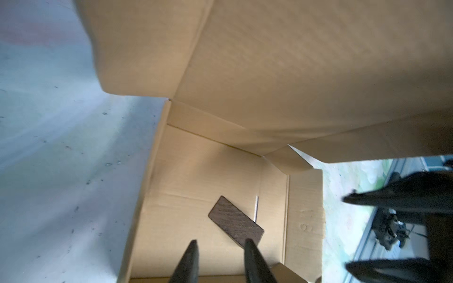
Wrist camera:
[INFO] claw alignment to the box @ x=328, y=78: 5.7 cm right; 8.4 cm up
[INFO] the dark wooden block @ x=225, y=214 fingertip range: 10.6 cm
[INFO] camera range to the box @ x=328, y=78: 8.3 cm
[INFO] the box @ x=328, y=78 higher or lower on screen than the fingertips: higher
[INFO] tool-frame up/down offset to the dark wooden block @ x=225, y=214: 6.4 cm down
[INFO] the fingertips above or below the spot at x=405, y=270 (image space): above
